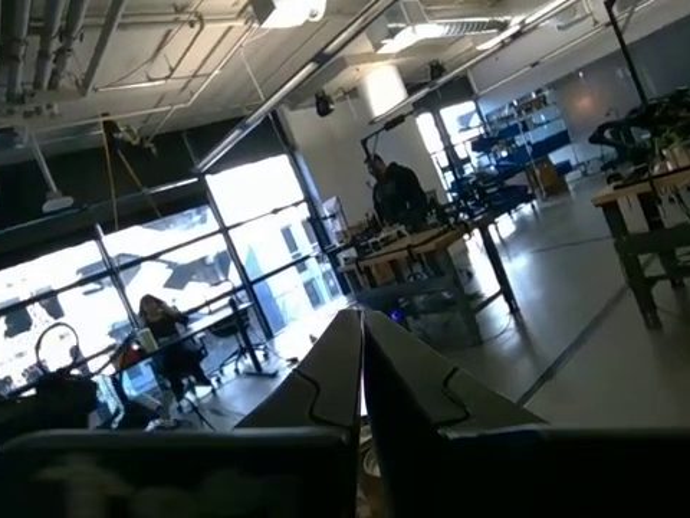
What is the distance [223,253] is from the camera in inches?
189.16

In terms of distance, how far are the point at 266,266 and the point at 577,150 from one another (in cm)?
358.2

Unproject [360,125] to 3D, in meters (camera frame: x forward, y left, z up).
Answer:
(5.298, -0.164, 1.506)

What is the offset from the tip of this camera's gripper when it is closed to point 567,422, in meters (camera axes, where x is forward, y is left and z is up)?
(2.075, -1.010, -0.731)

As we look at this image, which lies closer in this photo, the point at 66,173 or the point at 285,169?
the point at 66,173

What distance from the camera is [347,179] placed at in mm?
5170

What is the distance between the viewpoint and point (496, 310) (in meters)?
3.930

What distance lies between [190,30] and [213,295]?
97.07 inches

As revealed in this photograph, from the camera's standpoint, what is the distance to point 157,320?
4168 mm

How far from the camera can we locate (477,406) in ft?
0.212

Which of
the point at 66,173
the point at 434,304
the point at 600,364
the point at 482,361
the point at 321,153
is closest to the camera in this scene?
the point at 600,364

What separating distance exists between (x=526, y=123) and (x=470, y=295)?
8.435 ft

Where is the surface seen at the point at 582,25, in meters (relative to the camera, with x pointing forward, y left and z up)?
(5.036, -2.529, 2.488)

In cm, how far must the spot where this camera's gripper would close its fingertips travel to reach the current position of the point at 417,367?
3.4

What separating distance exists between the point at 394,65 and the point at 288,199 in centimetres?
197.7

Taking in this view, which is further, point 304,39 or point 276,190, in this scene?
point 276,190

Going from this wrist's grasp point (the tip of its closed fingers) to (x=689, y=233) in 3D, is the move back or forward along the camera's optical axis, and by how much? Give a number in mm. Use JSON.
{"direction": "forward", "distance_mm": 2496}

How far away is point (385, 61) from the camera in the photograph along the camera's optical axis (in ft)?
17.329

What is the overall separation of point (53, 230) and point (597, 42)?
18.716ft

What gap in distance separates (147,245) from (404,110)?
3135mm

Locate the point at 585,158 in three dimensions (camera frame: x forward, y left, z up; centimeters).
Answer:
(513.4, -259.2, 107.9)

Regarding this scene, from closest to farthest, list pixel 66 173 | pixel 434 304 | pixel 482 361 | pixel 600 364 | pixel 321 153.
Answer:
pixel 600 364 < pixel 482 361 < pixel 434 304 < pixel 66 173 < pixel 321 153

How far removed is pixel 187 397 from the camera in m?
4.023

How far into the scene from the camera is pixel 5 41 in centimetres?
256.4

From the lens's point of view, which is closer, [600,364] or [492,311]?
[600,364]

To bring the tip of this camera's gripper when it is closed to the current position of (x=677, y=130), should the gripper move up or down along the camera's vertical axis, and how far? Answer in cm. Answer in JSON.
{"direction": "up", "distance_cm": 69.7}

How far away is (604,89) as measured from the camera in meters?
5.023
